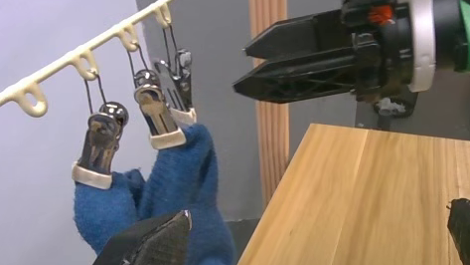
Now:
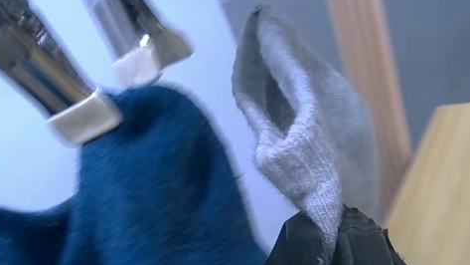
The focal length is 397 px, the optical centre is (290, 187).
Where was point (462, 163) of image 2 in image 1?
[321, 168]
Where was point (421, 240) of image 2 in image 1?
[291, 214]
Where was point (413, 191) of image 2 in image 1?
[289, 182]
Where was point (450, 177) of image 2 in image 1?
[313, 176]
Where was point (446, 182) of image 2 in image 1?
[310, 179]
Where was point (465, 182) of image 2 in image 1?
[321, 181]
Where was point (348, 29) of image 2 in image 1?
hidden
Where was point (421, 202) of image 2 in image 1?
[293, 190]
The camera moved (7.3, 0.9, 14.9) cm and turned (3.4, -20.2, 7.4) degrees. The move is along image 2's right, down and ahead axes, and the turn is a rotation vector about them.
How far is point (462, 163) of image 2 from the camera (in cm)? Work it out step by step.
Match in image 1: (321, 168)
Lens distortion: small
With the camera's turn undone = (321, 168) rotated by (-3.4, 20.2, -7.4) degrees = (470, 177)
Parallax in y = 177 - 163 = 14 px
Pixels from centre = 177 - 187 = -10 px
Depth = (focal length × move down - pixels from centre × move ahead) / parallax = (397 × 0.9 - (-10) × 14.9) / 14 = (357.3 - (-149)) / 14 = 506.3 / 14 = 36.2 cm
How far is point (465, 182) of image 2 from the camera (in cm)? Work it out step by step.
Match in image 1: (321, 181)
Lens distortion: small
With the camera's turn undone = (321, 181) rotated by (-3.4, 20.2, -7.4) degrees = (472, 191)
Parallax in y = 191 - 182 = 9 px, too small to triangulate
Estimated depth ≈ 34.1 cm
